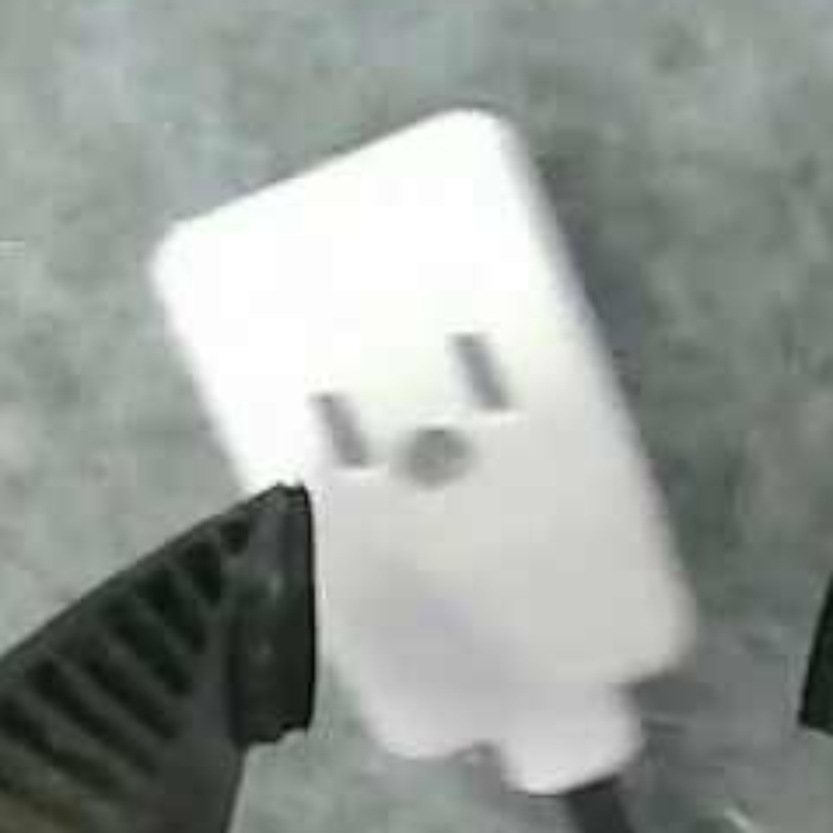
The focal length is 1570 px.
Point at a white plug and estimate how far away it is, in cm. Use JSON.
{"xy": [383, 323], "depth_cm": 13.2}
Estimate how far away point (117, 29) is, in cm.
14.7
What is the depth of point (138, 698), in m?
0.10
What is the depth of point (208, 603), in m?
0.11
